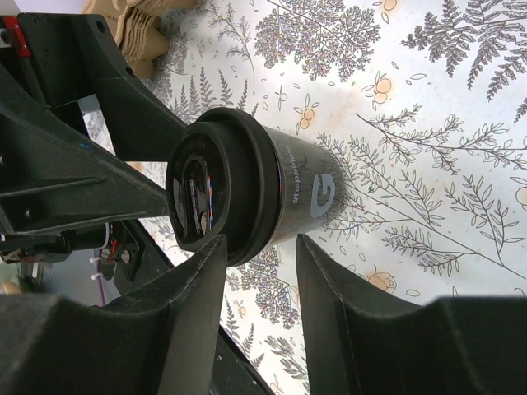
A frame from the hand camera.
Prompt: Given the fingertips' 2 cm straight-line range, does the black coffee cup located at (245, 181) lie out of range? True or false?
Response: true

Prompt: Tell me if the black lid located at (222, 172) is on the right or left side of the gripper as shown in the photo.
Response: left

